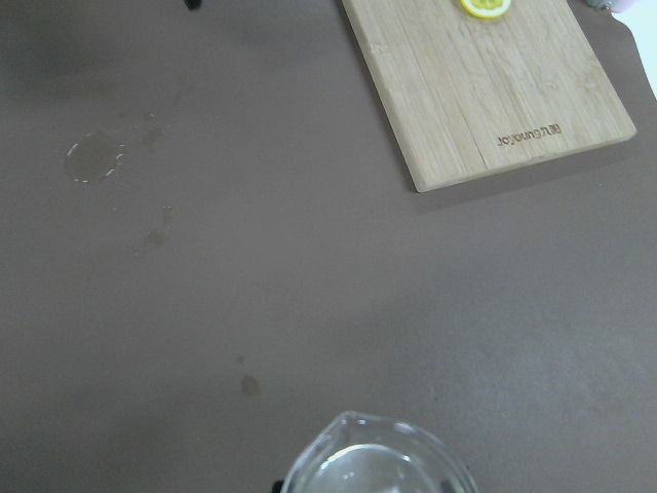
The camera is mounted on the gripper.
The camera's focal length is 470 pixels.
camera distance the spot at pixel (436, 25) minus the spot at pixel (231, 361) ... 109 mm.
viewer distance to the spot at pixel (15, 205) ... 366 mm.
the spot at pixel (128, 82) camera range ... 413 mm.
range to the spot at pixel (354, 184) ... 419 mm.
